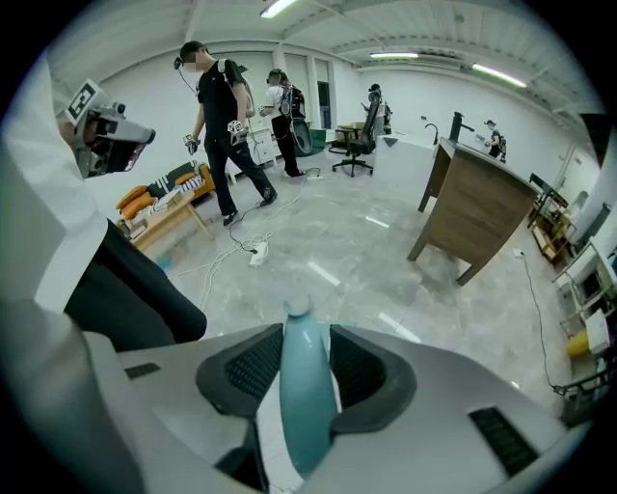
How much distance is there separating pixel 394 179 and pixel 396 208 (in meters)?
0.67

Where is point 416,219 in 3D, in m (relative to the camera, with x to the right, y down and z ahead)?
(1.026, -0.315, 1.170)

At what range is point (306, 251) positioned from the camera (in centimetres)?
106.6

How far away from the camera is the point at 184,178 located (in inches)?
68.26

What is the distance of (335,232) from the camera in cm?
116.7

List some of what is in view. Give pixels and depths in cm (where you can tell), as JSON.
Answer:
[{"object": "black office chair", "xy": [354, 145], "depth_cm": 164.0}, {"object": "wooden desk", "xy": [471, 203]}]

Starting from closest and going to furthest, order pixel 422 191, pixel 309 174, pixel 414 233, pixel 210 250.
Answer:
1. pixel 414 233
2. pixel 210 250
3. pixel 422 191
4. pixel 309 174

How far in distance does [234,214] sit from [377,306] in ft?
5.28

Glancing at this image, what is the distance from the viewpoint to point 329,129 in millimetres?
3480

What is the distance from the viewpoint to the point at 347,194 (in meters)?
1.56

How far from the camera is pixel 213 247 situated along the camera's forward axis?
1.23 metres

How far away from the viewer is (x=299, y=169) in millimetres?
2317

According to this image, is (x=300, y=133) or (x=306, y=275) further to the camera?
(x=300, y=133)

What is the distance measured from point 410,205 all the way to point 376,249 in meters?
0.81

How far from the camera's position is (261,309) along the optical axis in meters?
0.81

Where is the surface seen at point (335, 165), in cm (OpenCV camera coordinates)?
(41.7, -135.4, 203.8)

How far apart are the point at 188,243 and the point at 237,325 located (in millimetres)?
1196

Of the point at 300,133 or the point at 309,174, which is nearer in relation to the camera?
the point at 300,133
